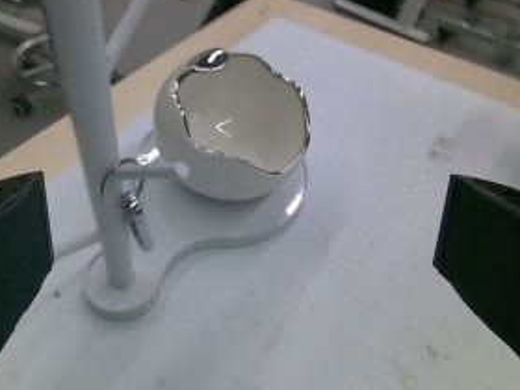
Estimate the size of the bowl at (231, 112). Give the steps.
Actual size ≈ 12.2 cm
Edge pixels: (166, 80), (292, 171)
Size in the image = √((292 − 166)² + (171 − 80)²) = 155 px
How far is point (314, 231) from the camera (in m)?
0.360
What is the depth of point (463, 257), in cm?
8.5
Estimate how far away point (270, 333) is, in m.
0.296
